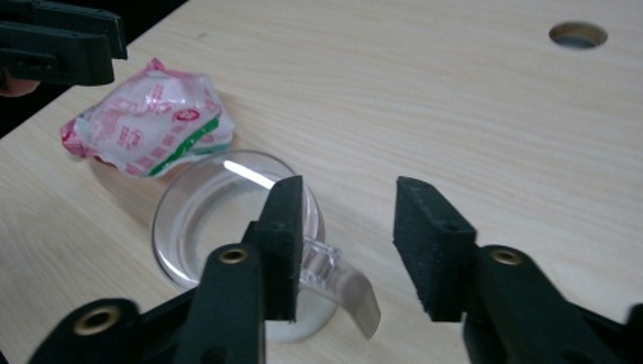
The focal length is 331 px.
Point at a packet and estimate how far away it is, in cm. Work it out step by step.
Location: (146, 116)
Endpoints: (108, 163), (212, 86)
Apparent size = √((212 − 108)² + (163 − 86)²) = 129 px
Physical size ≈ 11.5 cm
Depth = focal length × physical size ÷ apparent size = 331 × 11.5 ÷ 129 = 29.5 cm
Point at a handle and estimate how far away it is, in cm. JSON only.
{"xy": [341, 282], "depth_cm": 14.3}
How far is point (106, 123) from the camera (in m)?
0.316
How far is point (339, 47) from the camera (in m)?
0.396
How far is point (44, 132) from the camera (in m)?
0.410
